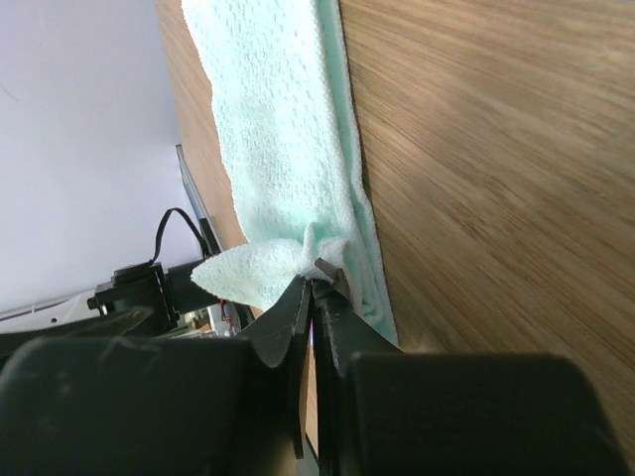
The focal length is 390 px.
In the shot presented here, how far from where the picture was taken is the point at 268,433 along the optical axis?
61mm

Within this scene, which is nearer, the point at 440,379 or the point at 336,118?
the point at 440,379

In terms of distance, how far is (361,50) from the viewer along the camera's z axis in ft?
0.366

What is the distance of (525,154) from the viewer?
7.2 cm

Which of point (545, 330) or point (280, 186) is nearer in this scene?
point (545, 330)

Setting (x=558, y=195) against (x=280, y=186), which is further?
(x=280, y=186)

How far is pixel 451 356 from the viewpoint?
0.112ft

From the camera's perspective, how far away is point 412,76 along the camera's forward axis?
95 millimetres

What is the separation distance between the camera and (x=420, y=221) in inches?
4.22

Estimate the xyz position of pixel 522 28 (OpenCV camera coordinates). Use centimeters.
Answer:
(3.5, -3.6, 6.7)

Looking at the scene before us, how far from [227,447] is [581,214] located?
0.213 feet

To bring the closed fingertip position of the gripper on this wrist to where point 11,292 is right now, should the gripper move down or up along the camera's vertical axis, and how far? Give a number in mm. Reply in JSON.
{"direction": "down", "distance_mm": 85}

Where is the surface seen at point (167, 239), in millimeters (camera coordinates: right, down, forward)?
(-317, 4, 810)

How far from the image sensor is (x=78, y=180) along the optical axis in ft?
2.181

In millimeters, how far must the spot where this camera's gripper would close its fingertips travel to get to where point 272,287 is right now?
29

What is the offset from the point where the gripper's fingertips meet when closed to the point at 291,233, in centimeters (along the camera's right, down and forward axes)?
(-0.9, -2.0, 1.2)

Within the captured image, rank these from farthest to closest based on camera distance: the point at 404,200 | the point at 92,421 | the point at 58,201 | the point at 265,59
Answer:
the point at 58,201
the point at 265,59
the point at 404,200
the point at 92,421

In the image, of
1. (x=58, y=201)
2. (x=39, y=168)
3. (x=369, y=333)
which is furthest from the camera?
(x=58, y=201)

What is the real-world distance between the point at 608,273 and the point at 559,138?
2.4cm

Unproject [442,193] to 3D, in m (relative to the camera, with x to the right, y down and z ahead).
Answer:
(0.030, -0.011, 0.096)

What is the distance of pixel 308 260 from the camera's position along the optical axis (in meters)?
0.133

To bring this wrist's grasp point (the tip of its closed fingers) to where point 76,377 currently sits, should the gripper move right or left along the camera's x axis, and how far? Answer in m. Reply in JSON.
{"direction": "left", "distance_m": 0.018}

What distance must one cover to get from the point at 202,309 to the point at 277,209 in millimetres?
422

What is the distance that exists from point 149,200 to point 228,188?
1.511 ft

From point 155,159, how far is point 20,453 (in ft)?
2.434

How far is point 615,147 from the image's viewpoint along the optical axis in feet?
0.190

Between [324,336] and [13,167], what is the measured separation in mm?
718
